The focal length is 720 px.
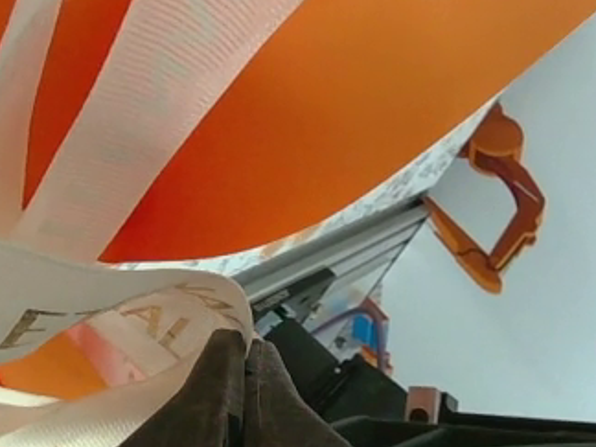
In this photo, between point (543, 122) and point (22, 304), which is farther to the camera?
point (543, 122)

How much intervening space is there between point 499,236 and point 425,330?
138mm

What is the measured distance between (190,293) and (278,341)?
366 mm

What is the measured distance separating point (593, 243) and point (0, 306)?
0.687m

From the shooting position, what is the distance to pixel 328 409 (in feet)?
1.552

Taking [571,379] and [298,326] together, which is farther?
[571,379]

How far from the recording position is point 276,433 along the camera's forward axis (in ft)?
0.296

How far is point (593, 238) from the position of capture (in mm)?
710

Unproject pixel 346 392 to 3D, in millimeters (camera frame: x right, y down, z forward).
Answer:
(32, 113, 479)

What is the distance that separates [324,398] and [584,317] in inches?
14.23

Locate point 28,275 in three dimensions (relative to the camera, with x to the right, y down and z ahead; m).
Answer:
(-0.040, 0.008, 0.104)

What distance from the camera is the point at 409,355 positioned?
2.732ft

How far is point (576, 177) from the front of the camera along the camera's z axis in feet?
2.319

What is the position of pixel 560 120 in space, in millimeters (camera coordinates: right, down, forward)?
(246, -96, 705)

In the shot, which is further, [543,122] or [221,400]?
[543,122]

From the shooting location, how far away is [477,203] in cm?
75.8

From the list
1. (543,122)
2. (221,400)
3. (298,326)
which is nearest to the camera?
(221,400)

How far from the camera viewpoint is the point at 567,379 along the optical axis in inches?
29.40

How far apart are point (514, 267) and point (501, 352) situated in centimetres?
9.5

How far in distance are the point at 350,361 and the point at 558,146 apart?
337 mm

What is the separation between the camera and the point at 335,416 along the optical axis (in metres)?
0.466

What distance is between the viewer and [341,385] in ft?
1.602

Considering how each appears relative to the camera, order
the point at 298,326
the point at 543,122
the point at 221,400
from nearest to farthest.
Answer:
the point at 221,400
the point at 298,326
the point at 543,122
